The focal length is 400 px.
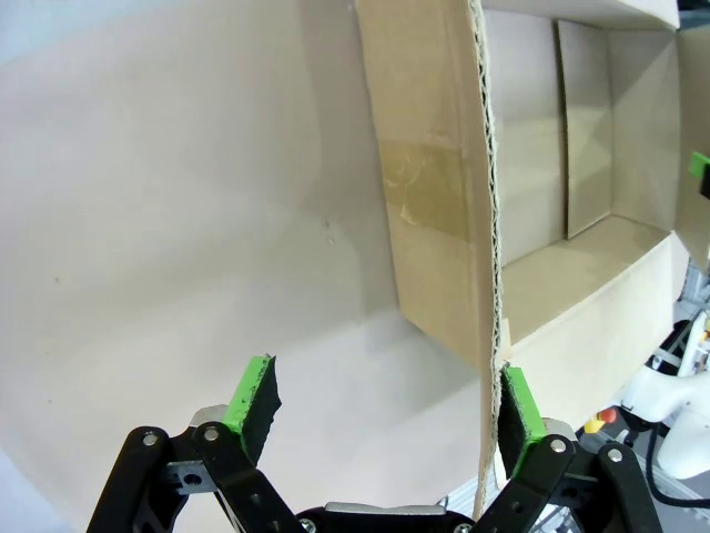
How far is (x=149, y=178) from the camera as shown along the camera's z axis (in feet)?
0.732

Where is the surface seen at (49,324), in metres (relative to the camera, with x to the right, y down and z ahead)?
(-0.208, 0.035, 0.216)

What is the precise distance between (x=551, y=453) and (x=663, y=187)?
44.5cm

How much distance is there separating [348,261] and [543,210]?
0.222 m

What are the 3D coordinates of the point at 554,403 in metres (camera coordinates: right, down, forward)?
(0.171, 0.113, 0.306)

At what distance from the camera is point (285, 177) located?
26.4 cm

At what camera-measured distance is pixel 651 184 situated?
383 millimetres

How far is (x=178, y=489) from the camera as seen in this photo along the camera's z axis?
93mm

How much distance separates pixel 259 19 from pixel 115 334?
231 mm

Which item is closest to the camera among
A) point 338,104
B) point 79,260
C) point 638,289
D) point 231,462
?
point 231,462

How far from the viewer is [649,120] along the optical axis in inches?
13.98

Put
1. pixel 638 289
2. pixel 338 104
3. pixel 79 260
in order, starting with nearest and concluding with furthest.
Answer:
pixel 79 260 < pixel 338 104 < pixel 638 289

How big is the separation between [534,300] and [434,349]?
11.0 cm

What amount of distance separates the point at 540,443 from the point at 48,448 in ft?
1.123

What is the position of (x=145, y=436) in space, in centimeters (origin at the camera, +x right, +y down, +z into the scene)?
(-5.6, 4.4, 9.2)

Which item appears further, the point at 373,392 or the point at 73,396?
the point at 373,392

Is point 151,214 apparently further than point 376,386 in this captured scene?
No

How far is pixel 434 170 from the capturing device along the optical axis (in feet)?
0.737

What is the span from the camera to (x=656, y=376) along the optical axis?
680 mm

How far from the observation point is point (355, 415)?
0.362 meters

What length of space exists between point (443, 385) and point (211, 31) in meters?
0.380

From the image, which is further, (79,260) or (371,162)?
(371,162)

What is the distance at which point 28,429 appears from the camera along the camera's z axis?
22.2 cm
